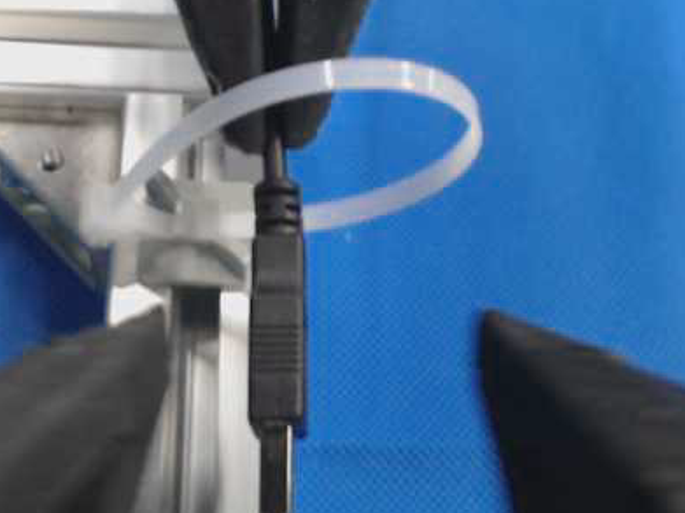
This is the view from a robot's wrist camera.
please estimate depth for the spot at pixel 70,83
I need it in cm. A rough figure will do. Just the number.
21
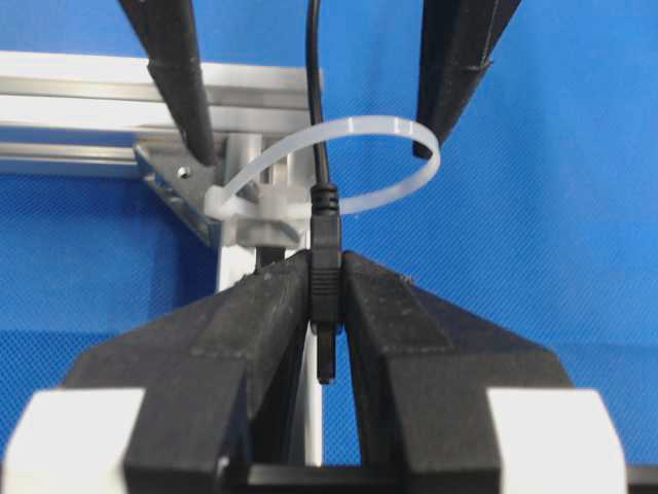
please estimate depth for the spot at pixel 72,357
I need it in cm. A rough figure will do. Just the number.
20
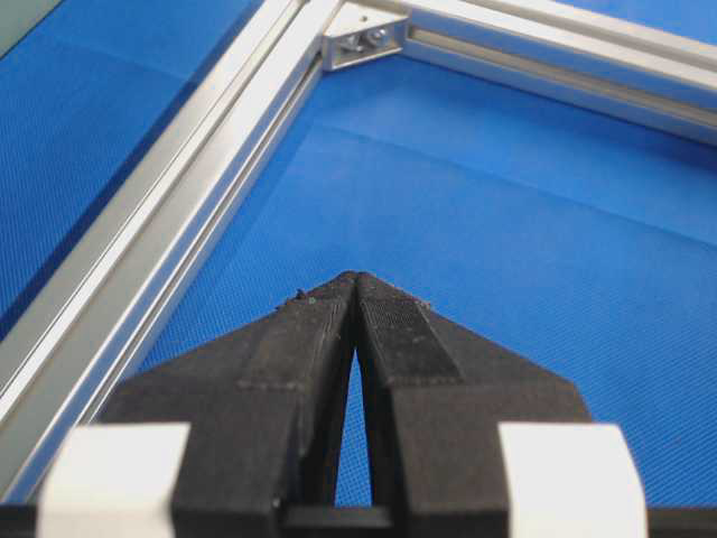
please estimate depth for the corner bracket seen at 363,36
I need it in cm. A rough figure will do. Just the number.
32
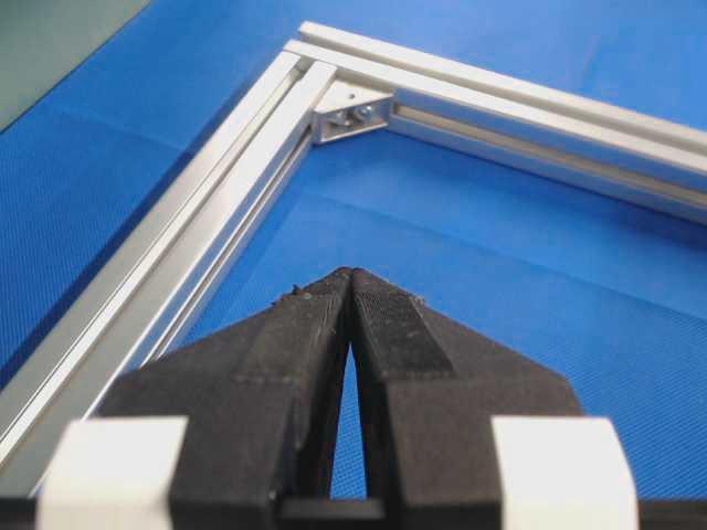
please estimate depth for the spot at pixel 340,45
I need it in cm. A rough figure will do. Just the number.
36
